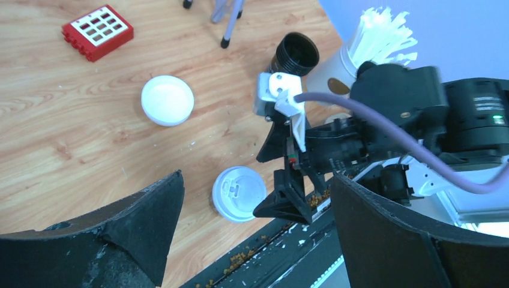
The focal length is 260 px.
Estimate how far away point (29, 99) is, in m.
0.42
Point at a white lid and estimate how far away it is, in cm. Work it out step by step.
Position in the image: (167, 93)
Opposite edges: (141, 100), (193, 100)
Size in pixels = 193 - 141 = 52 px
Actual size ≈ 9.2 cm
Distance from the camera = focal length × actual size / size in pixels = 260 × 9.2 / 52 = 46.0 cm
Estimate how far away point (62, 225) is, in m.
0.08
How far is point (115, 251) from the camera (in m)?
0.08
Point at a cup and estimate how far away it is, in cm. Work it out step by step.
Position in the image: (301, 49)
Opposite edges: (276, 49), (313, 67)
Size in pixels = √((313 - 276)² + (67 - 49)²) = 41 px
Actual size ≈ 8.8 cm
Distance from the camera = focal length × actual size / size in pixels = 260 × 8.8 / 41 = 55.8 cm
